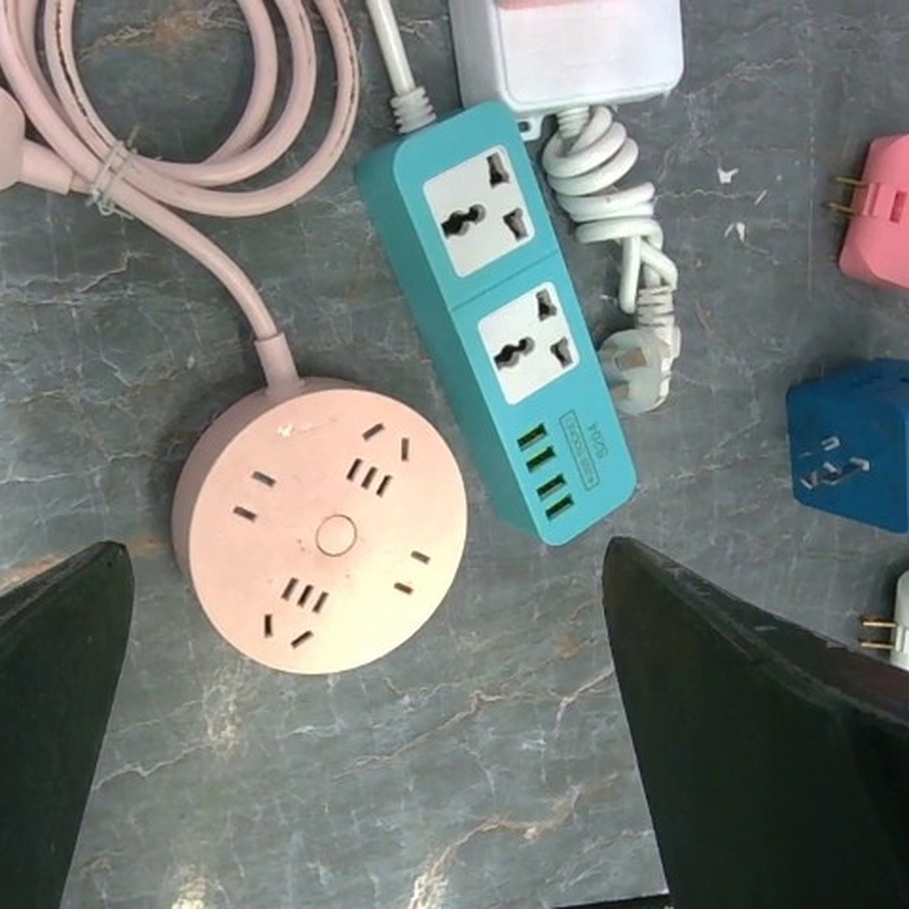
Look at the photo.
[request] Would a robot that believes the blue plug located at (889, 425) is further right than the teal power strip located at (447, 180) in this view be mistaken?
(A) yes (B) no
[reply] (B)
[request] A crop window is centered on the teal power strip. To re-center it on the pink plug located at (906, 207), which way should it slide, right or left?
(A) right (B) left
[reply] (A)
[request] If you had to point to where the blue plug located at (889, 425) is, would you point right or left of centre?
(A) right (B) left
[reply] (A)
